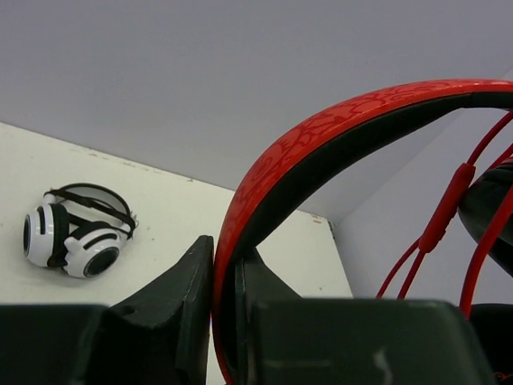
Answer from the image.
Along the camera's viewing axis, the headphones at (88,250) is 53.4 centimetres out.
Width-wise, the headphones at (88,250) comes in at 15.0 centimetres.
